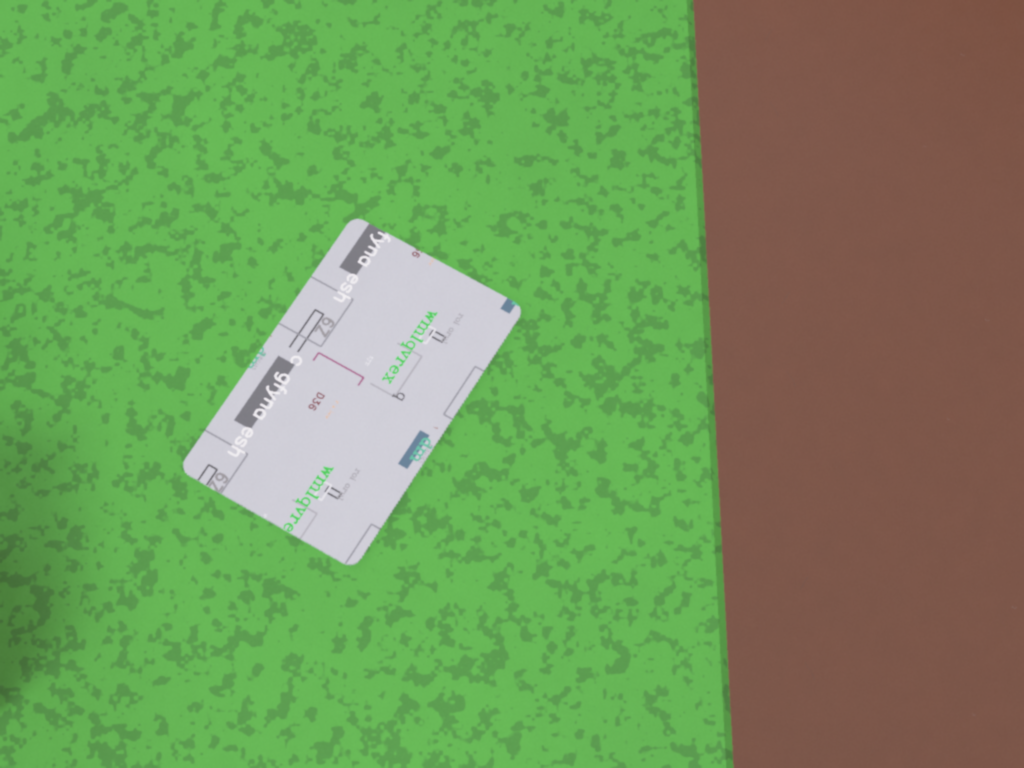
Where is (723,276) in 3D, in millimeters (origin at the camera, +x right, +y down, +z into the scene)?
(120, -61, 1712)

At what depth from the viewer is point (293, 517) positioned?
78.1cm

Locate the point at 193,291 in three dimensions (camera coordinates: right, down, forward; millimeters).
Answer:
(-85, -25, 808)

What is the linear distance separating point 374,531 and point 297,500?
0.02 m

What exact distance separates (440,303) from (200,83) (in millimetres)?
95

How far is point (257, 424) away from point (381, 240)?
0.204 feet

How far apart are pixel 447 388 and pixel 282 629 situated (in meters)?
0.08

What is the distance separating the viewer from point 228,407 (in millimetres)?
794

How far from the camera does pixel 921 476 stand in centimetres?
166.3

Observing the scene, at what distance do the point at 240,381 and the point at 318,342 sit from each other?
23mm

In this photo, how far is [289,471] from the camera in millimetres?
786

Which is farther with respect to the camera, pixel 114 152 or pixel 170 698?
pixel 114 152

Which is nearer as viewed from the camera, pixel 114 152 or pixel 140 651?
pixel 140 651

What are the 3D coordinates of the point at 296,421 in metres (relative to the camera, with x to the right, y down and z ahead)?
(-0.057, 0.010, 0.792)

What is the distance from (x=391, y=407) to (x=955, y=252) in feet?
3.18

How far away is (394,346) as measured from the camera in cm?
80.0

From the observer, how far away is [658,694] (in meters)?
0.76

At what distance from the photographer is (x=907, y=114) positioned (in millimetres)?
1753

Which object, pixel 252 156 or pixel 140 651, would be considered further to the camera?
pixel 252 156

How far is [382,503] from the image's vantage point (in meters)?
0.78

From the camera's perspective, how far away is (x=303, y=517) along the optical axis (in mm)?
781
